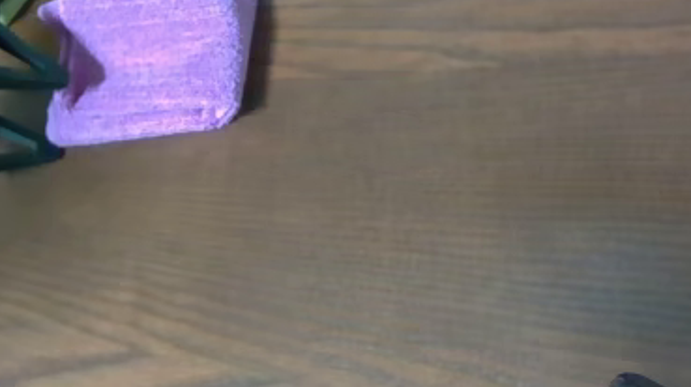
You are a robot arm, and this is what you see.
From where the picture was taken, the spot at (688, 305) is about twenty-five centimetres away.
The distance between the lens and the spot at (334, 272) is thirty centimetres.
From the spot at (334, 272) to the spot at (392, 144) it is eight centimetres.
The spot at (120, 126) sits thirty-eight centimetres from the camera.
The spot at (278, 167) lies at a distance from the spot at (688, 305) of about twenty-one centimetres.
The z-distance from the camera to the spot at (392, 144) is thirty-three centimetres.
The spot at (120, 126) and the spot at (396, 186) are nineteen centimetres apart.
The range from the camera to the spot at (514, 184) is twenty-nine centimetres.
